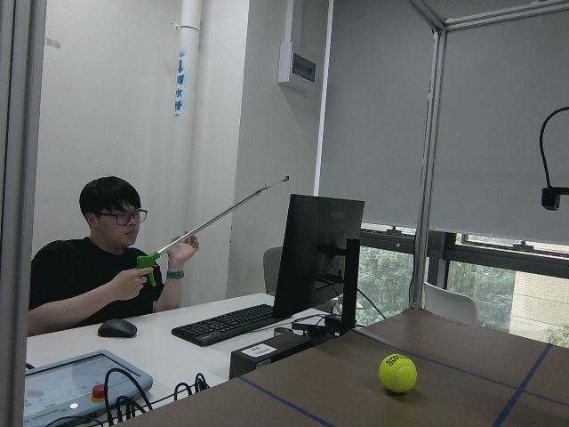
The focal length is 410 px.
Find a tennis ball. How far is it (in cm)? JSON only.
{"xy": [397, 371], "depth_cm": 74.1}
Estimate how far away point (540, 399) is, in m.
0.78
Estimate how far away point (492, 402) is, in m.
0.75
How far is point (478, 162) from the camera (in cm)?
239.6
